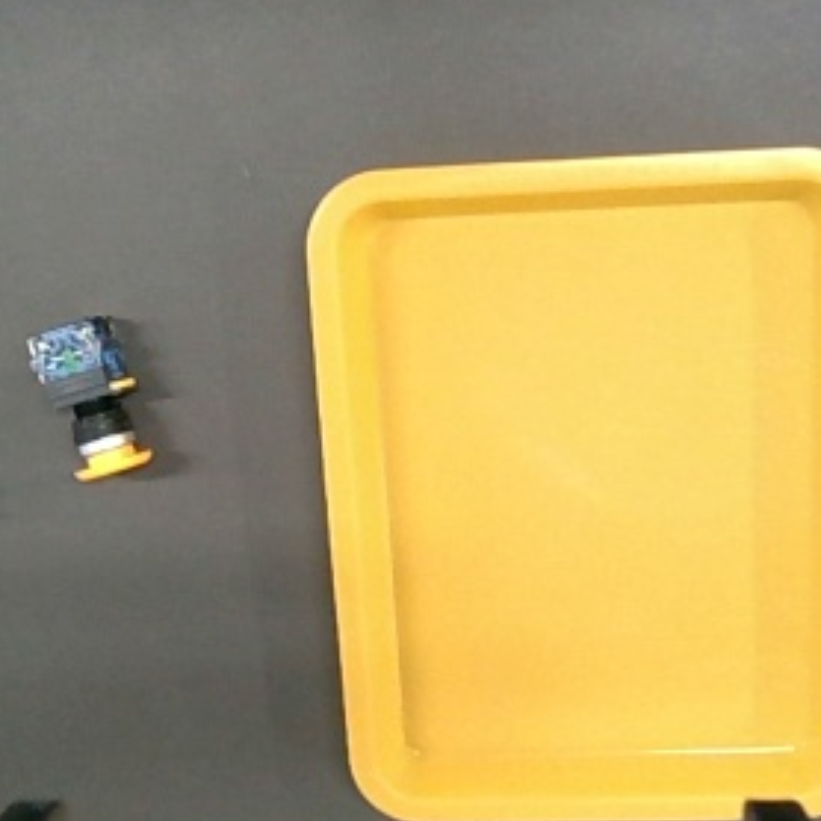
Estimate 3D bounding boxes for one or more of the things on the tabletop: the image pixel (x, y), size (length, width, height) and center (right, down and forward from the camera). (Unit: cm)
small toy robot figure: [81, 364], [7.9, 4.2, 2.5], [-15.8, -0.7, 58.9] cm

